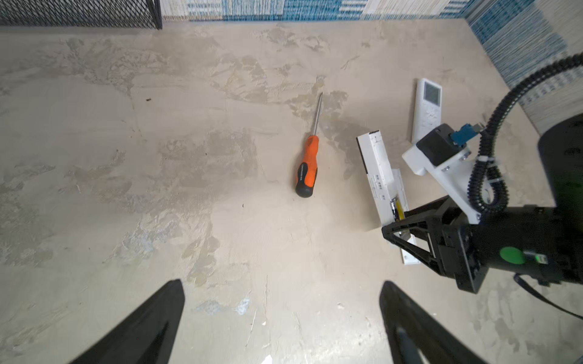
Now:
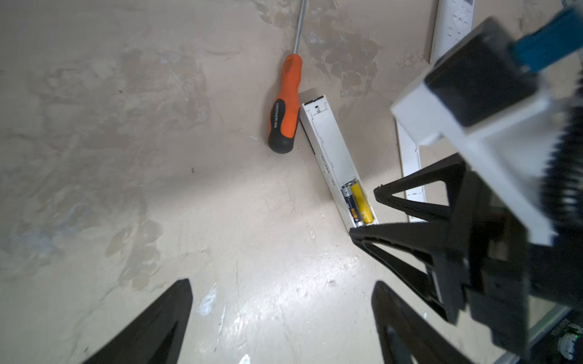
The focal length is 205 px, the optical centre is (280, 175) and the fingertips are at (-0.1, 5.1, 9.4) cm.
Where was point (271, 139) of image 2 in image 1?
[298, 187]
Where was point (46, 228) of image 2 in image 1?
[151, 234]
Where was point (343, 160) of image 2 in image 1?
[348, 205]
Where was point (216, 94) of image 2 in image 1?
[262, 158]
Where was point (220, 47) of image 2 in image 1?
[266, 130]
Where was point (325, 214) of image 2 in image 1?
[334, 247]
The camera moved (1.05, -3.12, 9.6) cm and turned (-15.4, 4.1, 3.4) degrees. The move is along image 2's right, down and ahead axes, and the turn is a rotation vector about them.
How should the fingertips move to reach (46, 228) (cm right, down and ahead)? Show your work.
In image 1: (151, 234)
Lens distortion: small
Without the rotation = (151, 234) rotated by (15.4, -4.1, -3.4) degrees = (138, 187)
Shift in x = 138 − 46 = 92 px
Pixels from centre = 138 − 280 = -142 px
Depth = (focal length × move right − pixels from centre × move ahead) ÷ shift = (205 × 1.05 − (-142) × 9.6) ÷ 92 = (215.25 − (-1363.2)) ÷ 92 = 1578.45 ÷ 92 = 17.2 cm
Right of the camera ≈ -19.8 cm
Down from the camera ≈ 4.2 cm
Offset = (right, down, depth) − fingertips = (-19.8, 4.2, 17.2) − (-0.1, 5.1, 9.4) = (-19.7, -0.9, 7.8) cm
Would closing now pinch that exact spot? no
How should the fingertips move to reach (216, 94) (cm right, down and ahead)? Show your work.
In image 1: (262, 158)
Lens distortion: small
Without the rotation = (262, 158) rotated by (15.4, -4.1, -3.4) degrees = (243, 101)
Shift in x = 243 − 216 = 27 px
Pixels from centre = 243 − 280 = -37 px
Depth = (focal length × move right − pixels from centre × move ahead) ÷ shift = (205 × 1.05 − (-37) × 9.6) ÷ 27 = (215.25 − (-355.2)) ÷ 27 = 570.45 ÷ 27 = 21.1 cm
Right of the camera ≈ -6.5 cm
Down from the camera ≈ -7.8 cm
Offset = (right, down, depth) − fingertips = (-6.5, -7.8, 21.1) − (-0.1, 5.1, 9.4) = (-6.4, -12.9, 11.7) cm
Would closing now pinch that exact spot? no
